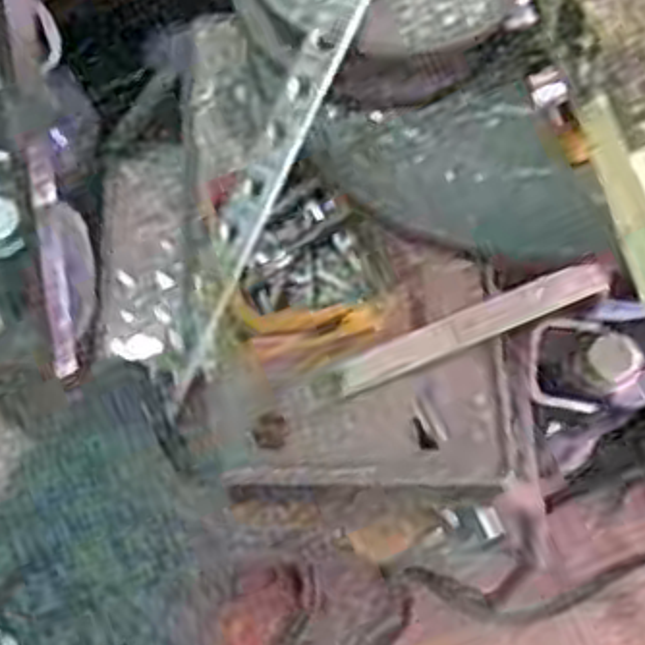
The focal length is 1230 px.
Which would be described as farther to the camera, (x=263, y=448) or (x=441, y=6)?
(x=263, y=448)

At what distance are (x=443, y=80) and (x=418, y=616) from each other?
0.898 metres

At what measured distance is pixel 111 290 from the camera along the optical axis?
3.876 feet

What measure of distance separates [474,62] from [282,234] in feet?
1.227

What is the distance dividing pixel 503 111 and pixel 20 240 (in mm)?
595

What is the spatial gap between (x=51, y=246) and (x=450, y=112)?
585mm

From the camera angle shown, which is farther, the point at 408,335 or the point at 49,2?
the point at 49,2

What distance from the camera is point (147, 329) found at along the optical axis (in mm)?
1217

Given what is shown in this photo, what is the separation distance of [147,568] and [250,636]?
0.128 meters

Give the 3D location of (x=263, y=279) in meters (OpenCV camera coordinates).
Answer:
(-0.043, -0.032, 0.903)

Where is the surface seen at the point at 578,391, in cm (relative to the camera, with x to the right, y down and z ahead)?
(21.9, 5.7, 111.2)

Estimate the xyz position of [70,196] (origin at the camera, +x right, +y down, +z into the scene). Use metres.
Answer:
(-0.238, -0.119, 1.141)

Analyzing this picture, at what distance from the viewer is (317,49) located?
494mm

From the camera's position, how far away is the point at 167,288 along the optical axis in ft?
3.973

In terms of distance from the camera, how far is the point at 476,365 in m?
0.924

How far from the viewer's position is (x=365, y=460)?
899 millimetres

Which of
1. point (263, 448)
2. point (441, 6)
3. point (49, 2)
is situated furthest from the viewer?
point (49, 2)

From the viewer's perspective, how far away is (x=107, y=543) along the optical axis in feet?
4.376

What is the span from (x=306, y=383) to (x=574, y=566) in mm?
586

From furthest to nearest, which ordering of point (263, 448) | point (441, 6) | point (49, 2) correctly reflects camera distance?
point (49, 2) → point (263, 448) → point (441, 6)

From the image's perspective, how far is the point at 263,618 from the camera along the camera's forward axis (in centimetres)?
133.9

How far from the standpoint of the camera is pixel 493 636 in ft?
4.377

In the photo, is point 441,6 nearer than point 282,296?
Yes
